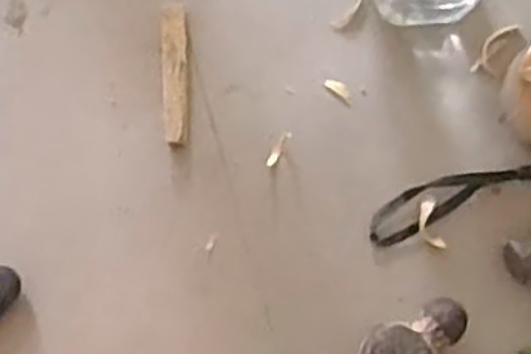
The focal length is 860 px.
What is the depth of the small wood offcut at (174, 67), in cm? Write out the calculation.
Edges: (173, 5), (178, 148)
Physical span ≈ 9.1 cm
Span in pixels = √((178 - 173)² + (148 - 5)²) = 143 px
Distance from the camera = focal length · physical span / span in pixels = 860 · 9.1 / 143 = 54.7 cm
